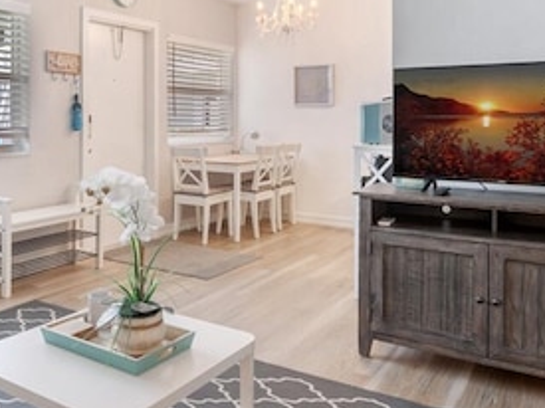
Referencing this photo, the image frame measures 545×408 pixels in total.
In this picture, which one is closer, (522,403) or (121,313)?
(121,313)

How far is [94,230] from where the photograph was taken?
14.8 ft

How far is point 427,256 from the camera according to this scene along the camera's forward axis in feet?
8.77

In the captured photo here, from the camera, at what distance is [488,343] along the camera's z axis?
2.58 m

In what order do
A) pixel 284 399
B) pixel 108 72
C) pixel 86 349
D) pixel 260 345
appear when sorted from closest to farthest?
pixel 86 349, pixel 284 399, pixel 260 345, pixel 108 72

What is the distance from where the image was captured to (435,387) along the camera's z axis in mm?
2631

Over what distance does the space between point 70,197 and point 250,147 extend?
2.66 meters

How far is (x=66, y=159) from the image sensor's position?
168 inches

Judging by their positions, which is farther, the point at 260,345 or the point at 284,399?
the point at 260,345

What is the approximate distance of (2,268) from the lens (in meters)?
3.49

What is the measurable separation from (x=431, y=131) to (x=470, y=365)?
3.71 ft

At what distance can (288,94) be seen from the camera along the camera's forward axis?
6.32 m

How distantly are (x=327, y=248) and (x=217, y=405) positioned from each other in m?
2.90

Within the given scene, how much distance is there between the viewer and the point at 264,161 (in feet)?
18.3

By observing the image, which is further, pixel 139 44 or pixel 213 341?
pixel 139 44

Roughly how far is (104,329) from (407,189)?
1755 millimetres

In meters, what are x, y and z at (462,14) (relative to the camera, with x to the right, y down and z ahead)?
(0.98, -1.01, 3.06)

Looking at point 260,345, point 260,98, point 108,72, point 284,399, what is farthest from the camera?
point 260,98

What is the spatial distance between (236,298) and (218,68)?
131 inches

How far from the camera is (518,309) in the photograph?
8.29ft

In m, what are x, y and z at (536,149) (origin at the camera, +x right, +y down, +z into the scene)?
(1.14, -0.25, 2.62)

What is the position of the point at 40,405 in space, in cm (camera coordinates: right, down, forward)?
(-60, 51, 141)

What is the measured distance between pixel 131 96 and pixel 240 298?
2.36m
